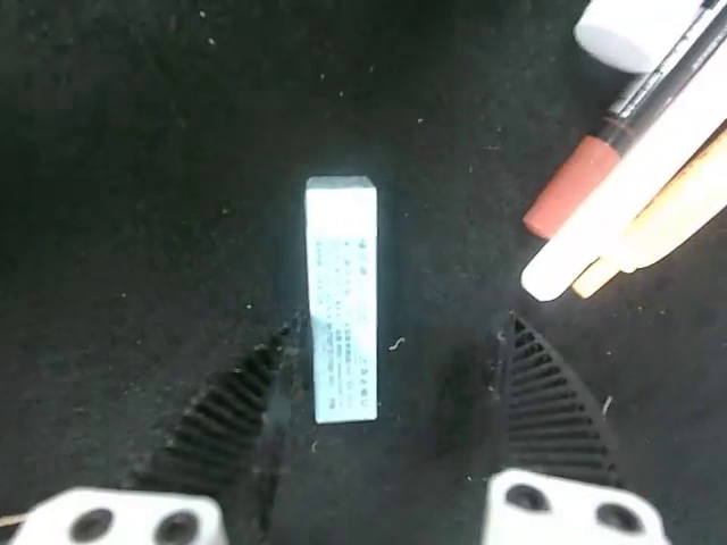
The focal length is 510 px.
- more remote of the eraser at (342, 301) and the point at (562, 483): eraser at (342, 301)
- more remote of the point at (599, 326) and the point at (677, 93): point at (599, 326)
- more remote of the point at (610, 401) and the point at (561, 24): point at (610, 401)
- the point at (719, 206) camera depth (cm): 12.9
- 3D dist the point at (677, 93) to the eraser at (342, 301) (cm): 9.2
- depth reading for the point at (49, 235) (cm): 12.5
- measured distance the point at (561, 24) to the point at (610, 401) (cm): 10.7
